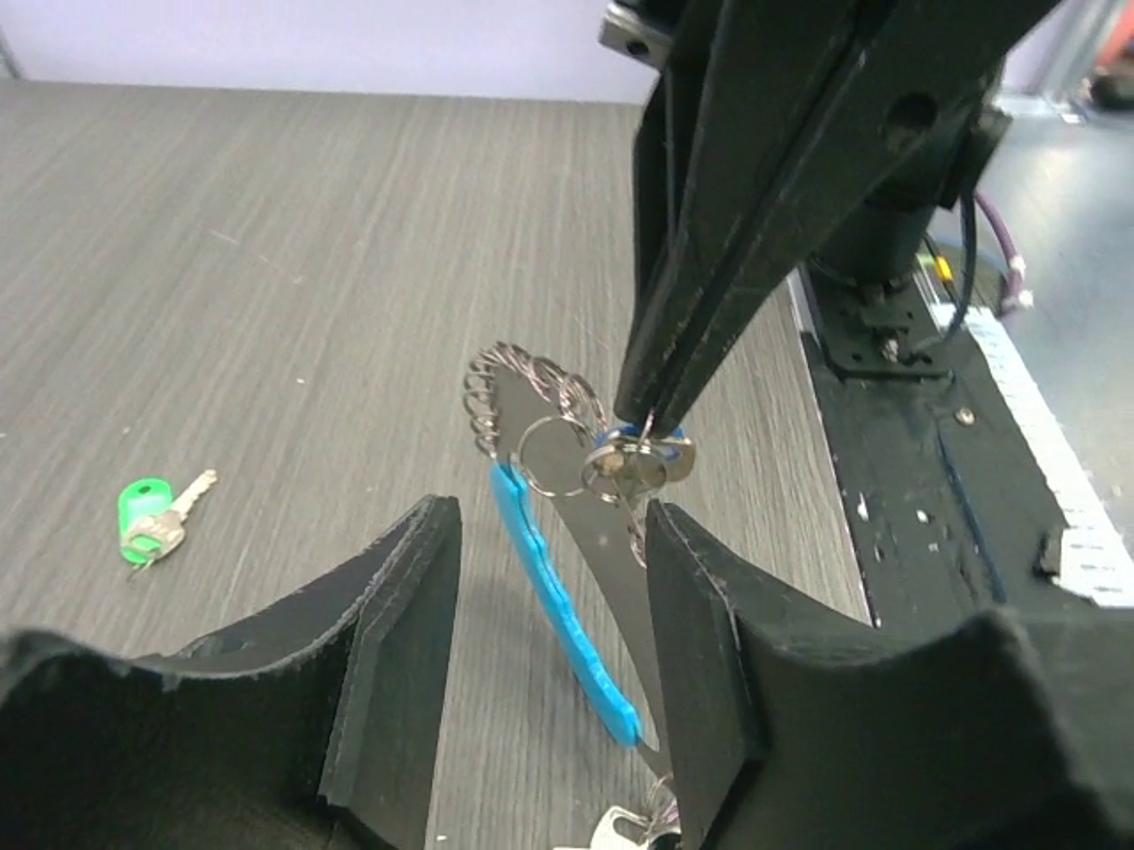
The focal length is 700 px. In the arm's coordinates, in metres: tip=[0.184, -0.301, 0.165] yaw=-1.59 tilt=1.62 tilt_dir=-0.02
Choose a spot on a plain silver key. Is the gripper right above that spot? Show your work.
Plain silver key: pixel (163, 526)
Where the gripper would land: (567, 747)
Gap right in the image ~ -0.185 m
Gap up in the image ~ 0.094 m
Image right, in the arm's axes = (cos(yaw), sin(yaw)) = (cos(-1.59), sin(-1.59)) = (-0.019, -1.000)
Image up, in the arm's axes = (-sin(yaw), cos(yaw)) = (1.000, -0.019)
Move = gap right * image right + gap up * image up = -0.185 * (-0.019, -1.000) + 0.094 * (1.000, -0.019) = (0.098, 0.183) m
Goal = tip + move = (0.184, -0.301) + (0.098, 0.183) = (0.282, -0.118) m
Distance to move = sqrt(0.098**2 + 0.183**2) = 0.208 m
Lined up (within 0.02 m)? 0.208 >= 0.02, so no
